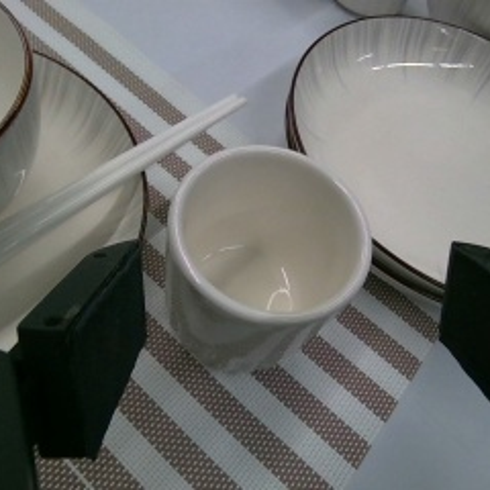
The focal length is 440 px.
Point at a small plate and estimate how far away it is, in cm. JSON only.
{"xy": [84, 135], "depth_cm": 20.2}
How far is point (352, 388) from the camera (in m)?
0.187
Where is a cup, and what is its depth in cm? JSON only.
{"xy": [235, 260], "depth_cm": 19.9}
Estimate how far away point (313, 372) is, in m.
0.187
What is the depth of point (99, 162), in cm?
19.8
